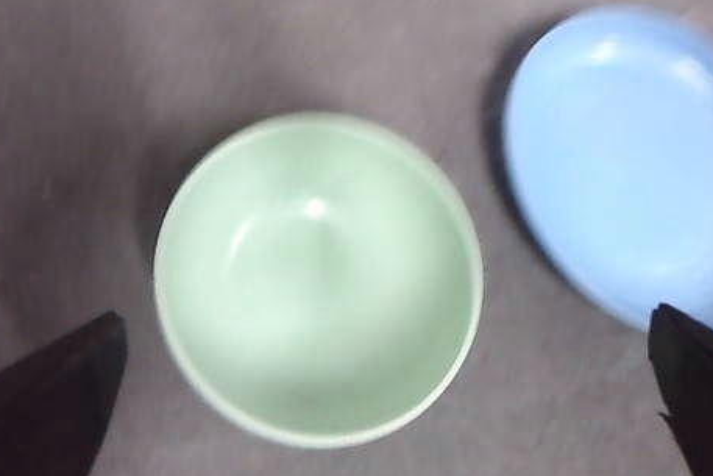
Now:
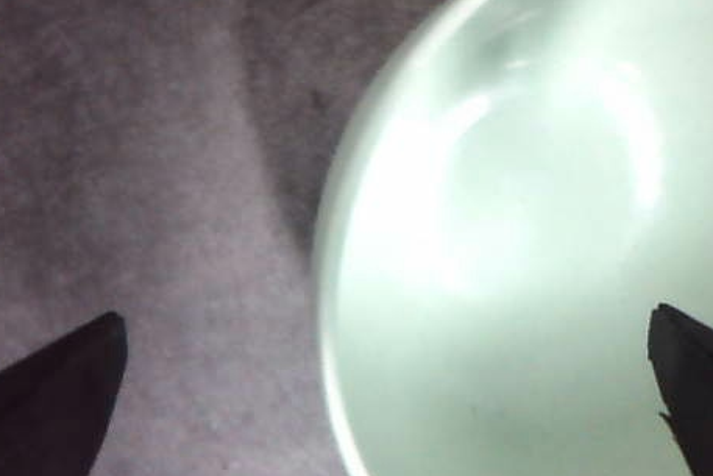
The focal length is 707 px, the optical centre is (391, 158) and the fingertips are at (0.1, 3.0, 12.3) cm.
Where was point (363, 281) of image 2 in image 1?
[206, 325]
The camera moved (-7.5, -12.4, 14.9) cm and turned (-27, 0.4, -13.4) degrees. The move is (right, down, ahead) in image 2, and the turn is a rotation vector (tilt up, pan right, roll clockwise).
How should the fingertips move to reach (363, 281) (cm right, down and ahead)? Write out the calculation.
Same point in image 1: (206, 325)
Lens distortion: small
With the camera's turn undone = (206, 325) rotated by (27, -0.4, 13.4) degrees = (203, -61)
Parallax in y = -61 - 281 = -342 px
Pixels from centre = -61 - 158 = -219 px
Depth = (focal length * move down - pixels from centre * move ahead) / parallax = (707 * (-12.4) - (-219) * 14.9) / (-342) = (-8766.8 - (-3263.1)) / (-342) = -5503.7 / (-342) = 16.1 cm
Right of the camera = (x - centre x) * depth / focal length = (363 - 391) * 16.1 / 707 = -0.6 cm
Down from the camera = (y - centre y) * depth / focal length = (281 - 158) * 16.1 / 707 = 2.8 cm
From the fingertips = (right, down, depth) - fingertips = (-0.6, 2.8, 16.1) - (0.1, 3.0, 12.3) = (-0.7, -0.2, 3.8) cm
Between the fingers? no
